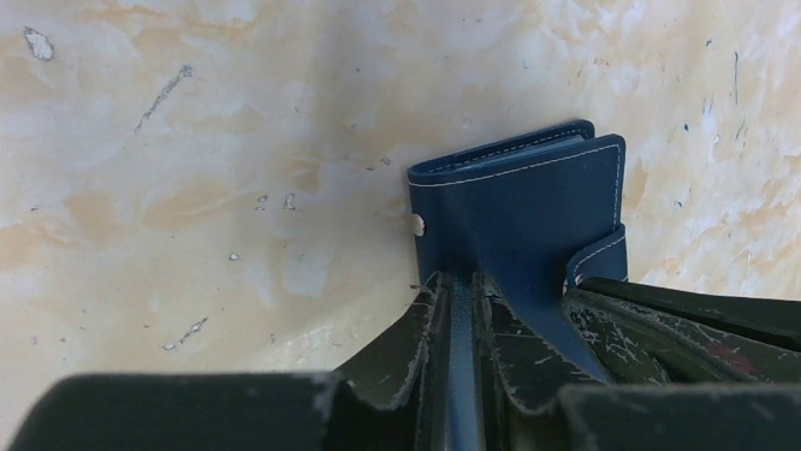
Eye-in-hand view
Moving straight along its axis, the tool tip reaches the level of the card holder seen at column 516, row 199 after 0.8 inches.
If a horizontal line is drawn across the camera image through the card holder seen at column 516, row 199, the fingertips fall below it.
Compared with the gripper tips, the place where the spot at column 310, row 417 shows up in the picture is lower.
